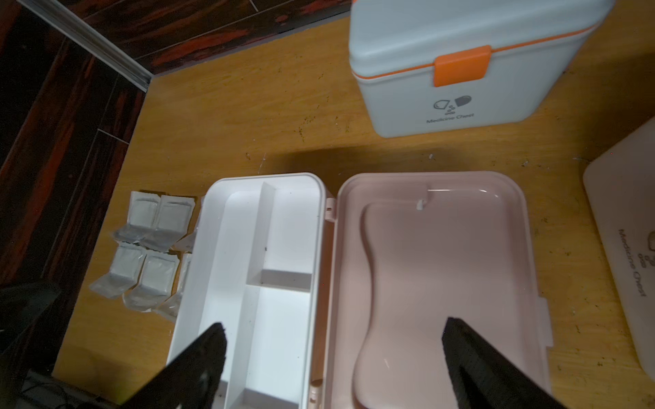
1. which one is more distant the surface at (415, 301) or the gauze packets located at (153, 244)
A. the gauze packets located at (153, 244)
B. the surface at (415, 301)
A
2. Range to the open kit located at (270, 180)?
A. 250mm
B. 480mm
A
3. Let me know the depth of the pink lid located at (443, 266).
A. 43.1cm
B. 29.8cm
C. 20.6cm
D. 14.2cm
C
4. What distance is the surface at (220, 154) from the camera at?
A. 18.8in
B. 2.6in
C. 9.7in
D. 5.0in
A
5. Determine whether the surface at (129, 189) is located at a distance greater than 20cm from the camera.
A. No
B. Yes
B
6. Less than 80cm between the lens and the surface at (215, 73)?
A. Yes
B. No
A
